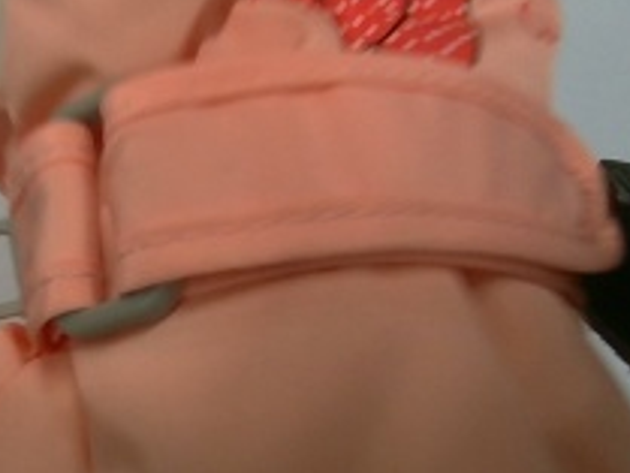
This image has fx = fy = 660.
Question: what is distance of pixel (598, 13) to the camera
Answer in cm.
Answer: approximately 19.0 cm

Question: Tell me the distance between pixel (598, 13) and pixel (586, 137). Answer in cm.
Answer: approximately 3.8 cm

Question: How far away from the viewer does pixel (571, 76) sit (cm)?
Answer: approximately 18.3 cm

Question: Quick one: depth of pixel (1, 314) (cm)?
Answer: approximately 14.0 cm

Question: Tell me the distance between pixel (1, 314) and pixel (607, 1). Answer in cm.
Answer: approximately 17.9 cm

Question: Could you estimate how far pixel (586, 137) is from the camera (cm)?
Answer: approximately 18.0 cm

